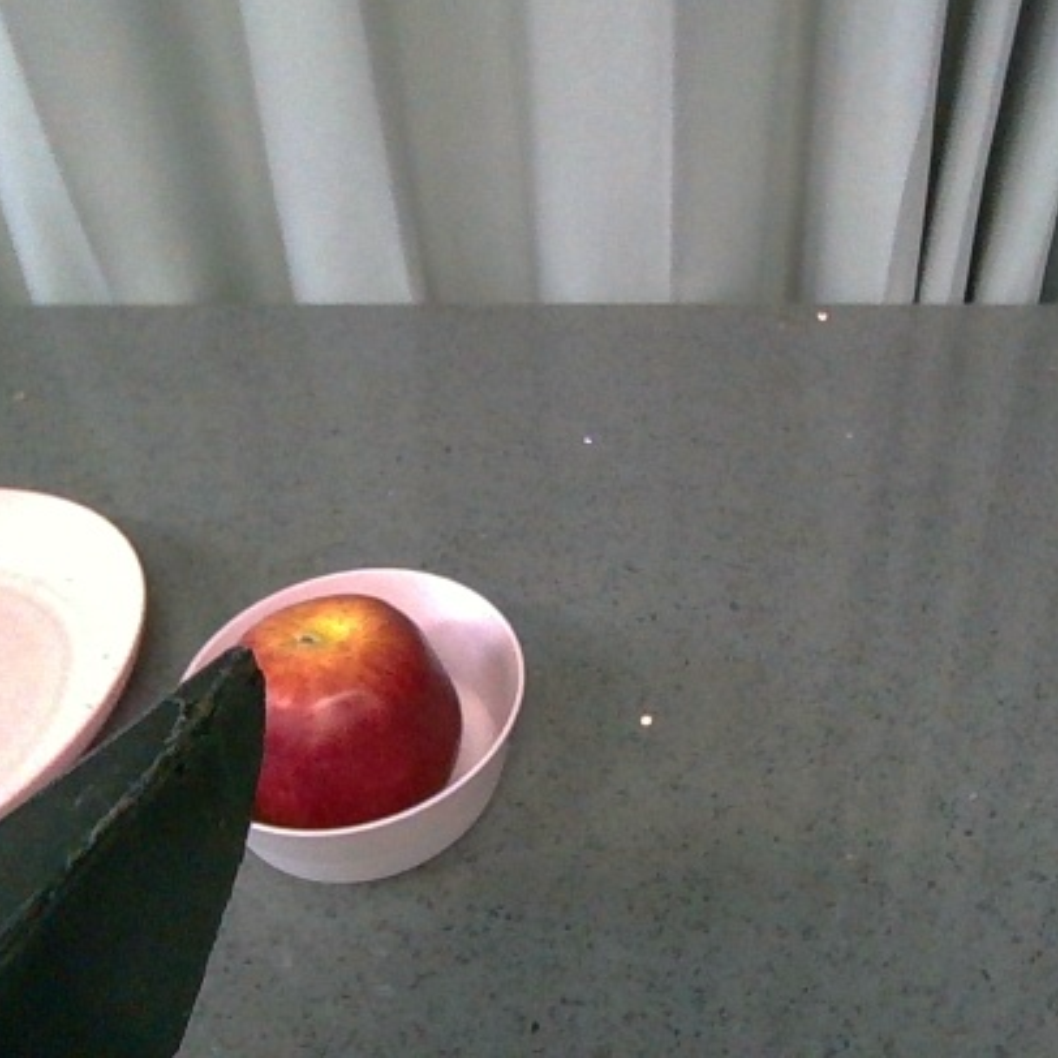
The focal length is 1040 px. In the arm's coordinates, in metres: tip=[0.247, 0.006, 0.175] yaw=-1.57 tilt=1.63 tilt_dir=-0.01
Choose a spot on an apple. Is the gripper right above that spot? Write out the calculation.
Apple: at (347, 710)
Spot straight below the gripper: below the image
Gap right in the image ≈ -0.095 m
Gap up in the image ≈ 0.177 m
Image right, in the arm's axes = (cos(yaw), sin(yaw)) = (cos(-1.57), sin(-1.57)) = (0.001, -1.000)
Image up, in the arm's axes = (-sin(yaw), cos(yaw)) = (1.000, 0.001)
Move = gap right · image right + gap up · image up = -0.095 · (0.001, -1.000) + 0.177 · (1.000, 0.001) = (0.177, 0.095) m
Goal = tip + move = (0.247, 0.006) + (0.177, 0.095) = (0.424, 0.101) m
Distance to move = √(0.177² + 0.095²) = 0.201 m
Lined up (within 0.02 m)? 0.201 ≥ 0.02, so no
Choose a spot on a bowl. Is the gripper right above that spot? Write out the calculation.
Bowl: at (426, 811)
Spot straight below the gripper: below the image
Gap right in the image ≈ -0.072 m
Gap up in the image ≈ 0.167 m
Image right, in the arm's axes = (cos(yaw), sin(yaw)) = (cos(-1.57), sin(-1.57)) = (0.001, -1.000)
Image up, in the arm's axes = (-sin(yaw), cos(yaw)) = (1.000, 0.001)
Move = gap right · image right + gap up · image up = -0.072 · (0.001, -1.000) + 0.167 · (1.000, 0.001) = (0.167, 0.072) m
Goal = tip + move = (0.247, 0.006) + (0.167, 0.072) = (0.414, 0.078) m
Distance to move = √(0.167² + 0.072²) = 0.182 m
Lined up (within 0.02 m)? 0.182 ≥ 0.02, so no
